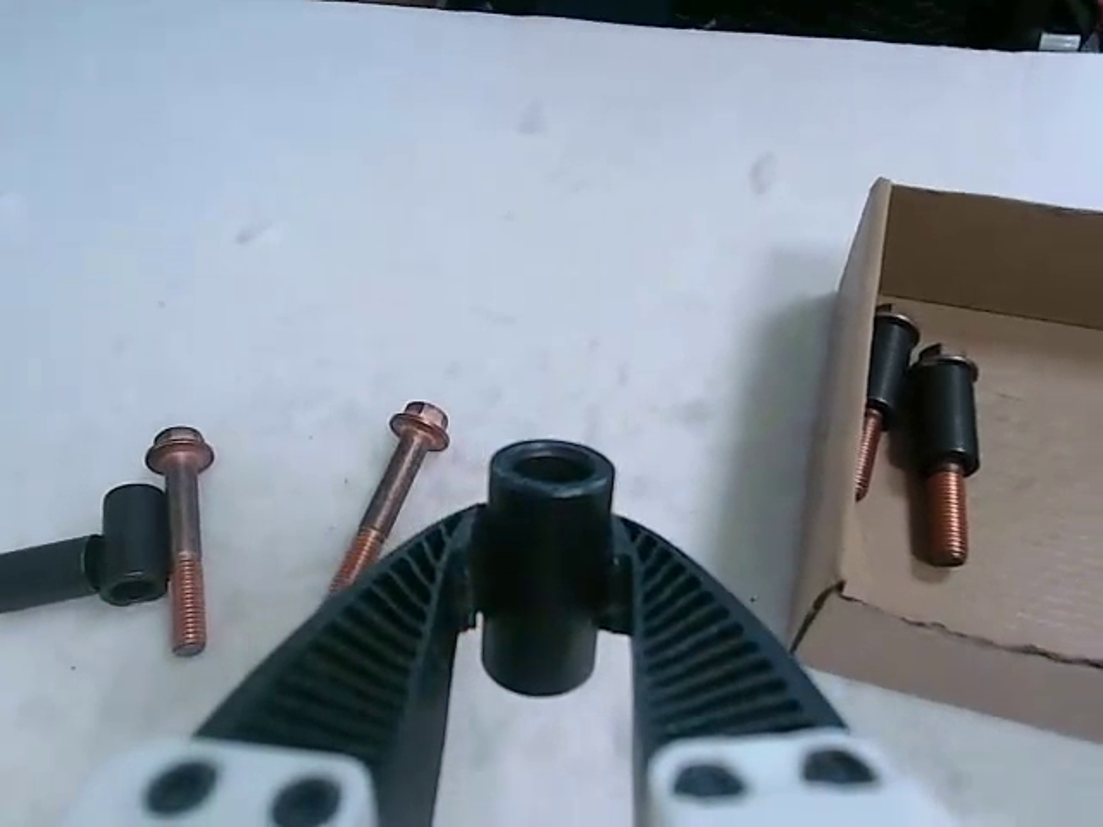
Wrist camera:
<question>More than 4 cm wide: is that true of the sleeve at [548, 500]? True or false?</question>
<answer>False</answer>
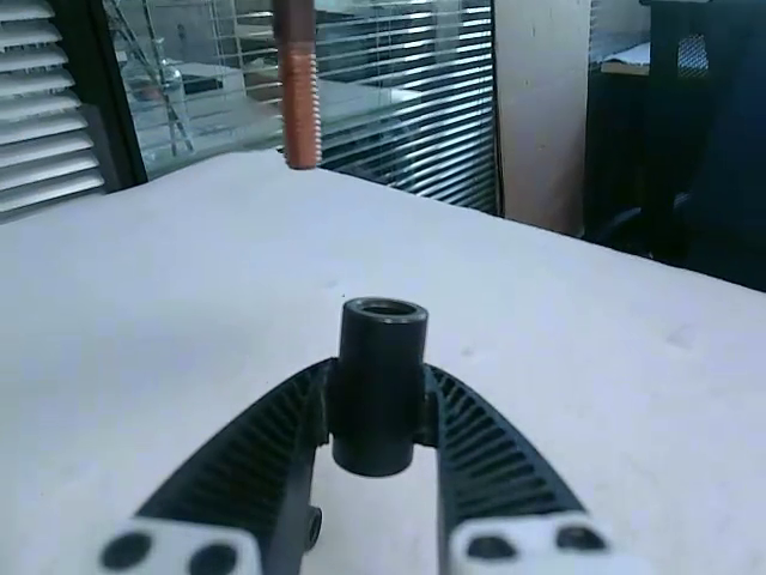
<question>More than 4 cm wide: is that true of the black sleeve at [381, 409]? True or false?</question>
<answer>False</answer>
